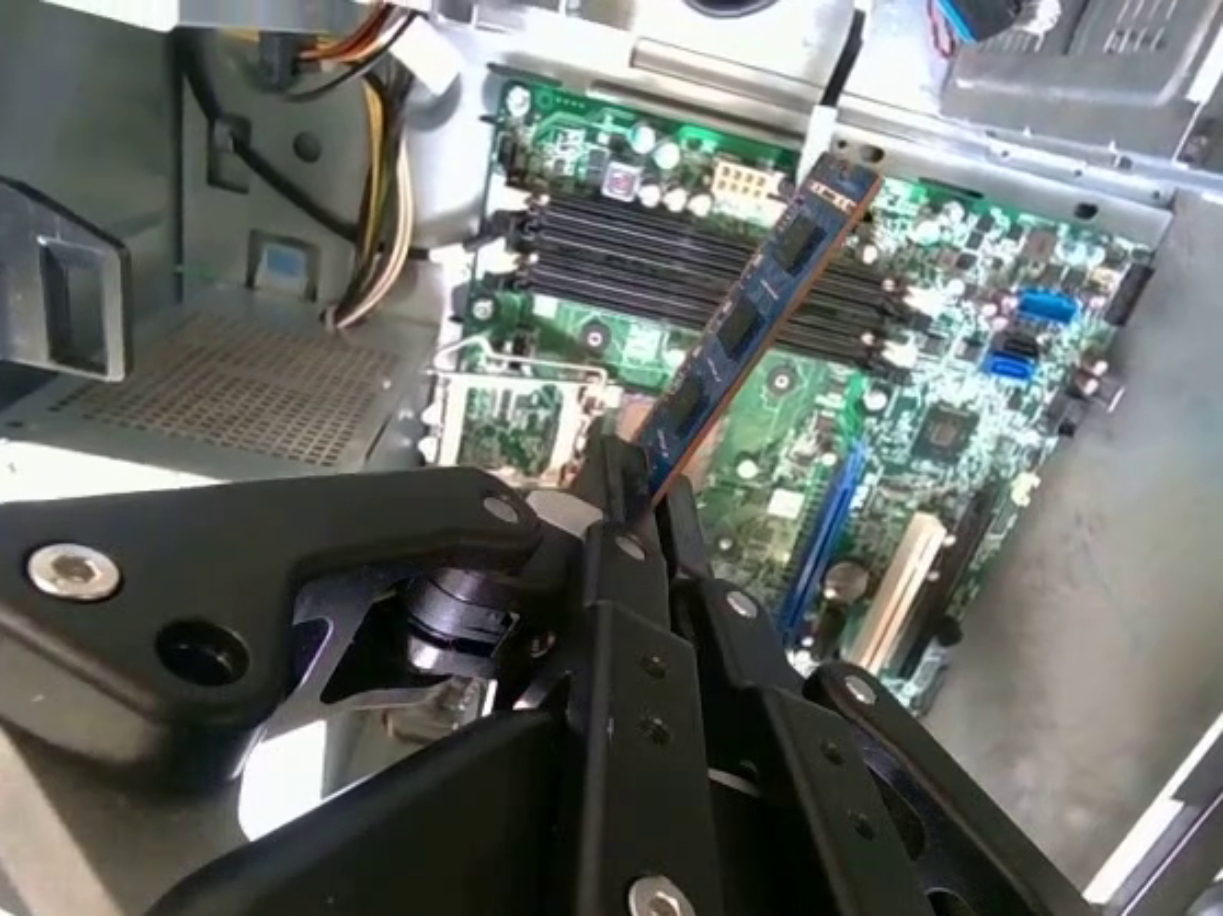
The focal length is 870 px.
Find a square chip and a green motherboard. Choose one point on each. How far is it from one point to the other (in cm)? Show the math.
Square chip: pixel (947, 428), depth ≈ 34.9 cm
Green motherboard: pixel (866, 476), depth ≈ 36.1 cm
Difference across the image ≈ 3.5 cm
Depth difference = 36.1 − 34.9 = 1.2 cm
Total distance = √(difference across the image² + depth difference²) = √(3.5² + 1.2²) = 3.7 cm
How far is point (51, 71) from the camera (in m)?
0.20
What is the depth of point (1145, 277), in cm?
31.7
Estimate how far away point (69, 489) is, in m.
0.20
